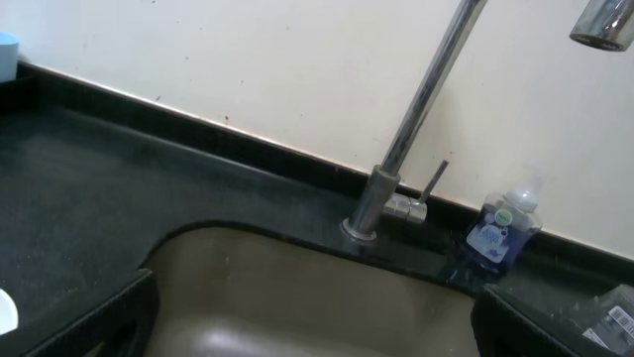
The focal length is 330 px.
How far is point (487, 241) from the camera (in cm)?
45.3
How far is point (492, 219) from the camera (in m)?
0.450
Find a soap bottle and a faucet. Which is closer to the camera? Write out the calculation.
Soap bottle: at (507, 223), depth ≈ 43.7 cm
Faucet: at (604, 28), depth ≈ 21.7 cm
Comparison: 21.7 < 43.7
Closer: faucet
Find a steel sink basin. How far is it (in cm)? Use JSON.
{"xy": [264, 297], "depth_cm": 40.5}
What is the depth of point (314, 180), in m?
0.492
